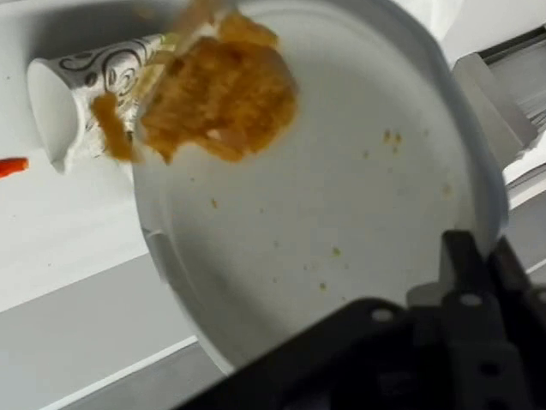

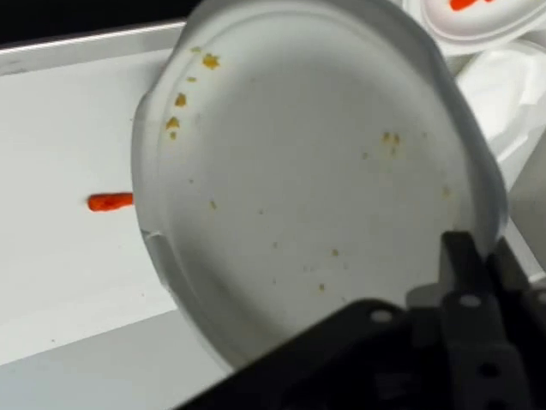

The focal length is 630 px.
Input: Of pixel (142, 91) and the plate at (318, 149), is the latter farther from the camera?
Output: No
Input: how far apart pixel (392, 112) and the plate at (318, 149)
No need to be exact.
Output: 3 cm
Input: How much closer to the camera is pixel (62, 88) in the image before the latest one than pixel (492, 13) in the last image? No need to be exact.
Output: 8 cm
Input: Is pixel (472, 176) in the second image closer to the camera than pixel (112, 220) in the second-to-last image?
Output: Yes
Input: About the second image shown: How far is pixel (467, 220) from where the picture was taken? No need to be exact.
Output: 16 cm
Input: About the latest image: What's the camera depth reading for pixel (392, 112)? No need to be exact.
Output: 17 cm
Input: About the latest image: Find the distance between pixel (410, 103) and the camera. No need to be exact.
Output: 17 cm
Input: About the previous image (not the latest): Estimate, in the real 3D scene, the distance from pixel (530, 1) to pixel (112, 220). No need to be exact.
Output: 44 cm
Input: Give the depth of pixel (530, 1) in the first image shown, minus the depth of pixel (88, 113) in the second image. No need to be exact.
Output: 21 cm
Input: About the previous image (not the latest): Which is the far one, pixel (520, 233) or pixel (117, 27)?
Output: Pixel (520, 233)
